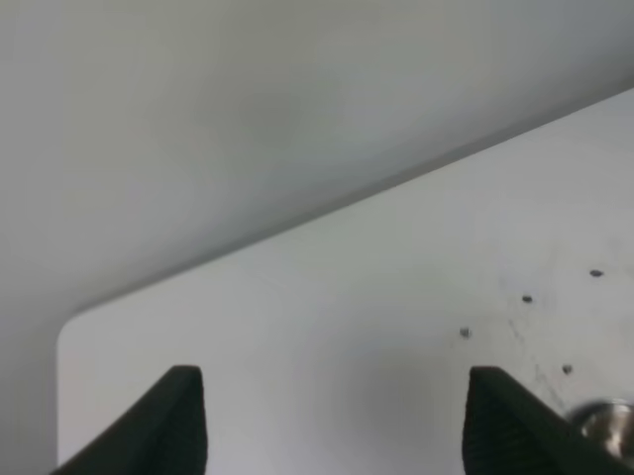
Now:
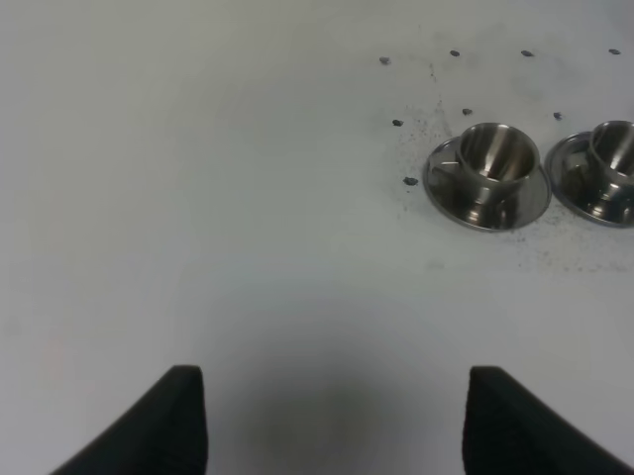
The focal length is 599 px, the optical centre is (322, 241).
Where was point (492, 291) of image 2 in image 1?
out of view
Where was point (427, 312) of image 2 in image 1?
out of view
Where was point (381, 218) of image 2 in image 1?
out of view
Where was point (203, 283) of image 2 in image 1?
out of view
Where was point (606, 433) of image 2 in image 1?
out of view
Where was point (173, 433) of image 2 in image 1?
on the gripper
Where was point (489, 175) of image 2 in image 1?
out of view
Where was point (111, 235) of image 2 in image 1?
out of view
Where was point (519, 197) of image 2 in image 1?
out of view
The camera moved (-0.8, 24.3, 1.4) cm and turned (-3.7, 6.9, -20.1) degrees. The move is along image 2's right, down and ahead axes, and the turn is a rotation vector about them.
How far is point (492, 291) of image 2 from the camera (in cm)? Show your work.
Same point in image 1: out of view, so can't triangulate
Depth by eye ≈ 40.6 cm
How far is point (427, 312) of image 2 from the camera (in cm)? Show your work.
Same point in image 1: out of view, so can't triangulate
Depth by eye ≈ 39.3 cm
